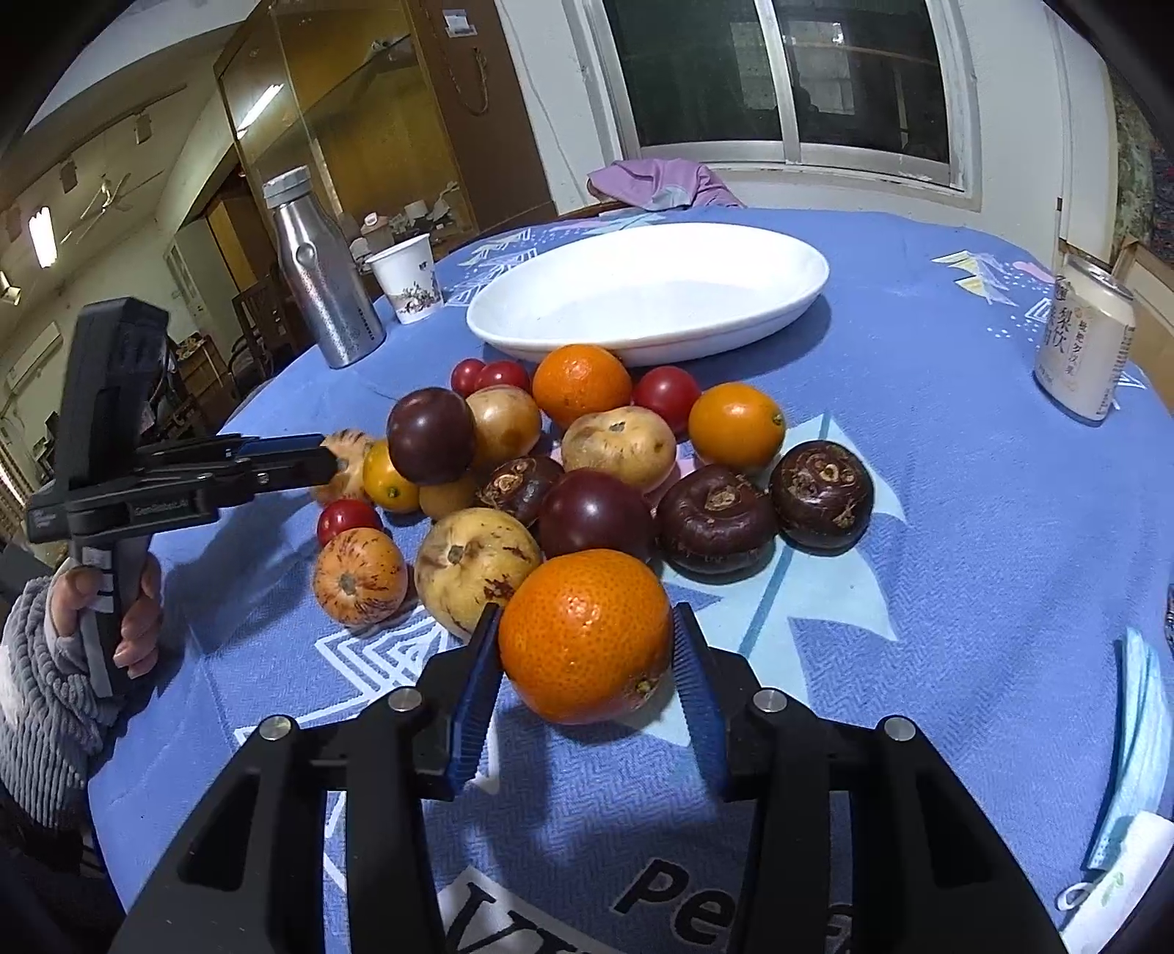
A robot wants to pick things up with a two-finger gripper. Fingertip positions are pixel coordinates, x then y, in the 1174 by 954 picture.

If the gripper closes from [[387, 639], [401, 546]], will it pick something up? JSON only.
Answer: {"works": true}

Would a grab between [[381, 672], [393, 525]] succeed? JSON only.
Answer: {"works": true}

